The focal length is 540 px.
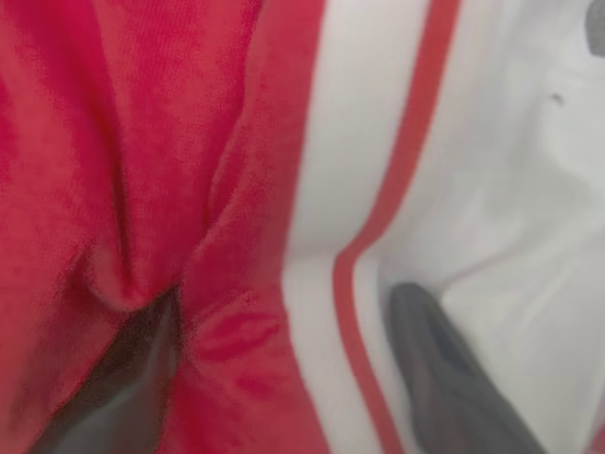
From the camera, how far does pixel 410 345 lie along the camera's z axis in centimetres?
8.6

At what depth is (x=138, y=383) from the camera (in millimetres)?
76

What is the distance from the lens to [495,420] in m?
0.072

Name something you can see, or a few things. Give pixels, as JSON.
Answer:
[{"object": "white sleeve", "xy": [595, 139]}]

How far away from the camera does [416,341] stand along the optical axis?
0.086 metres
